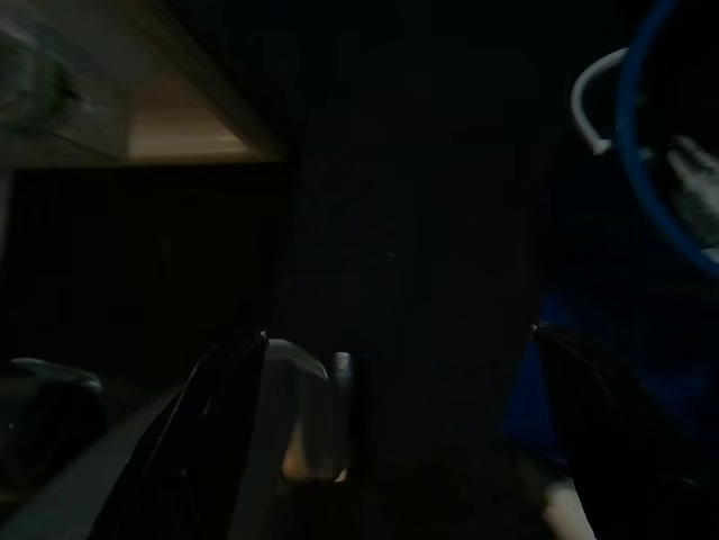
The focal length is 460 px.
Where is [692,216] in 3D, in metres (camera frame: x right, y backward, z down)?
(0.284, -0.384, -0.042)

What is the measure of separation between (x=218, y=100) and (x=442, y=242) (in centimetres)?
34.4

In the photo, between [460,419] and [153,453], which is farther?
[460,419]

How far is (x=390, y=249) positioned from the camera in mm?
647

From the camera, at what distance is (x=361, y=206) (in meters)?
0.656

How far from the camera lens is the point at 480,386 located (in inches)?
24.10

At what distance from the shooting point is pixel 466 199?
0.648 m

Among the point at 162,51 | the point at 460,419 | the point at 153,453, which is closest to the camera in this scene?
the point at 153,453

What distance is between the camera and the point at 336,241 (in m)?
0.654

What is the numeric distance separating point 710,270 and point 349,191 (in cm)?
43.7

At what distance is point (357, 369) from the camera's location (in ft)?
2.082

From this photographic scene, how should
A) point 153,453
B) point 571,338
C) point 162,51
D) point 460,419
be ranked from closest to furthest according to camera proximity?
point 153,453 < point 571,338 < point 162,51 < point 460,419

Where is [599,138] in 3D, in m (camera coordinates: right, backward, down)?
(0.211, -0.397, -0.111)

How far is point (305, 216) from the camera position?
25.97 inches

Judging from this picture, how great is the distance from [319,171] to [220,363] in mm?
596

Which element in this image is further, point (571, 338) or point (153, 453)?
point (571, 338)

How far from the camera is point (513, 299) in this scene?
2.038 ft

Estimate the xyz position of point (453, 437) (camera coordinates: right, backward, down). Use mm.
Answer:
(127, -608, 230)

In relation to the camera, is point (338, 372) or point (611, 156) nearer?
point (611, 156)

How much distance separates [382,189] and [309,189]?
106 millimetres

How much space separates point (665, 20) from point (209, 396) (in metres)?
0.446

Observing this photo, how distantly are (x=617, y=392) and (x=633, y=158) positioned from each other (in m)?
0.335

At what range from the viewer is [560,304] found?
0.612m
